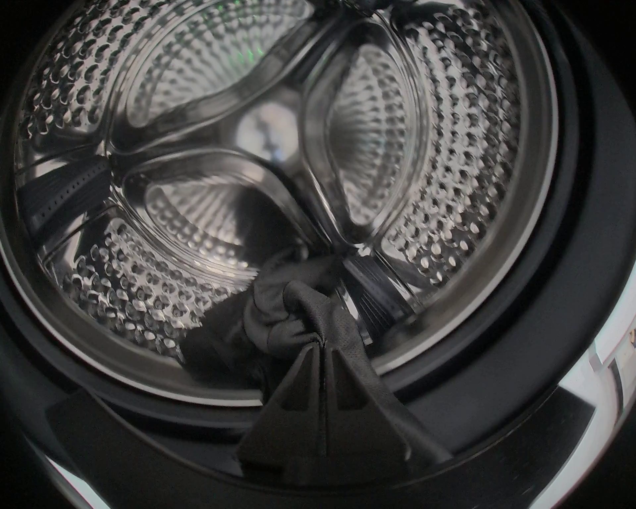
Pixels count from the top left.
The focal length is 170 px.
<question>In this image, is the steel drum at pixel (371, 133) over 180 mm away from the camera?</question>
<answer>Yes.</answer>
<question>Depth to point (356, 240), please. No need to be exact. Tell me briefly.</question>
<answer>Roughly 321 mm.</answer>
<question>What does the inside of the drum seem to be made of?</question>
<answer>Shiny metal, likely stainless steel</answer>
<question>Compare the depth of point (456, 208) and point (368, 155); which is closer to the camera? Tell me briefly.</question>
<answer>Point (456, 208) is closer to the camera.</answer>
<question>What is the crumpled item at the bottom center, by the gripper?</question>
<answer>It is a piece of dark fabric, possibly a garment.</answer>
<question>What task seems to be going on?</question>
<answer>A gripper seems to be moving laundry into or out of a washing machine.</answer>
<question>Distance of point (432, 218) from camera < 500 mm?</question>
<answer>Yes.</answer>
